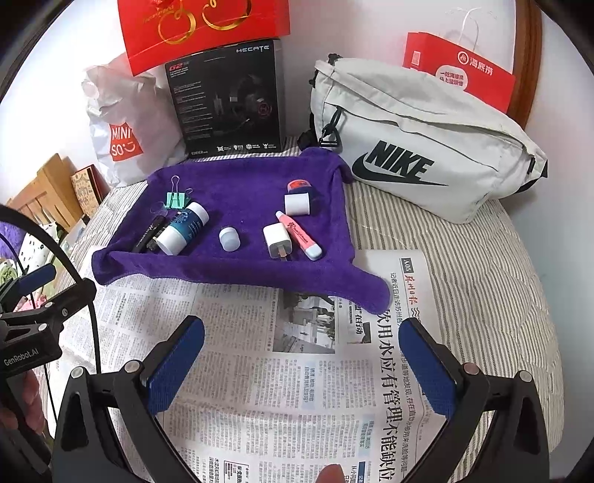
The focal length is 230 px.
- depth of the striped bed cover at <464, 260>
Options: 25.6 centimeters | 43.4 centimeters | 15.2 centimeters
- 25.6 centimeters
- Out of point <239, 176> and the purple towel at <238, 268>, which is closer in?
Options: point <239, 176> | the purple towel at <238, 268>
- the purple towel at <238, 268>
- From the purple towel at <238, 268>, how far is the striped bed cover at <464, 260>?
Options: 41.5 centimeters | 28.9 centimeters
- 28.9 centimeters
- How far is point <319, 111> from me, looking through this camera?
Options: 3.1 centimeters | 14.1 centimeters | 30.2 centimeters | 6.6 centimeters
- 30.2 centimeters
